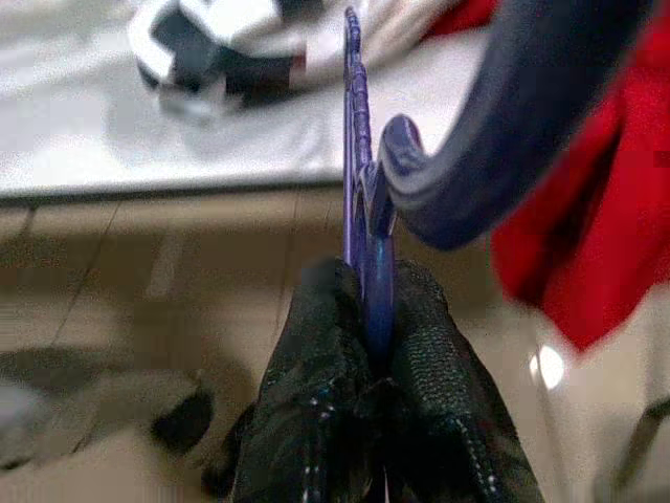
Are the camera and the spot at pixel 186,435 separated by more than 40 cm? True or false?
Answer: True
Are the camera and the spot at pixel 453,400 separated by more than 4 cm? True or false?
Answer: True
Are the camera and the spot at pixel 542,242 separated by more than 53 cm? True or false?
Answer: False
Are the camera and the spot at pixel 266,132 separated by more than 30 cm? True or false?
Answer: False
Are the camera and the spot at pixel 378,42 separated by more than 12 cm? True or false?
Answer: True
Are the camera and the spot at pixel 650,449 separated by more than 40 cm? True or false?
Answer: True
